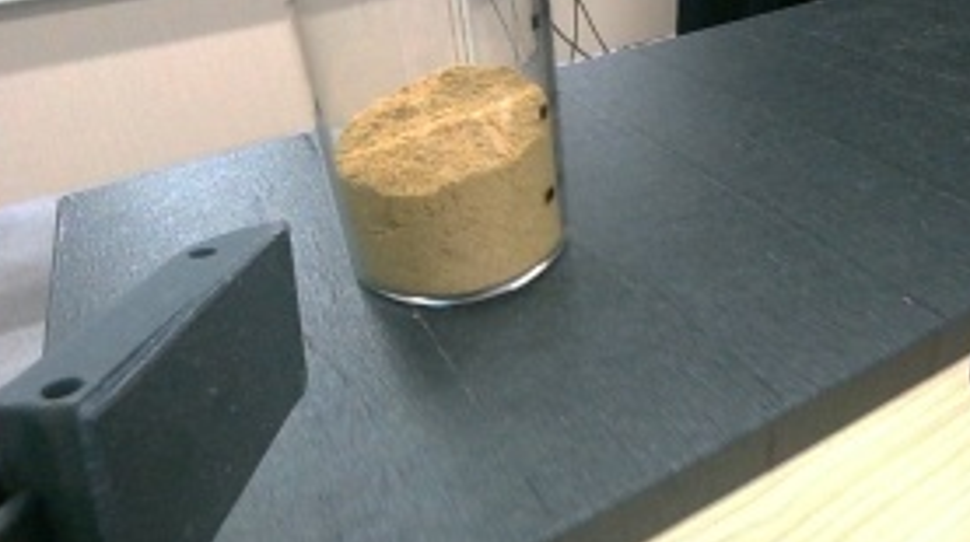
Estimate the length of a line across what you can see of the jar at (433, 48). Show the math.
True size ≈ 5.8 cm
Endpoints: (305, 65), (548, 33)
Apparent size = √((548 − 305)² + (65 − 33)²) = 245 px
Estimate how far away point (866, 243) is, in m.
0.21
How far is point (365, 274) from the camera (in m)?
0.20
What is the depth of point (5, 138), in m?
1.40
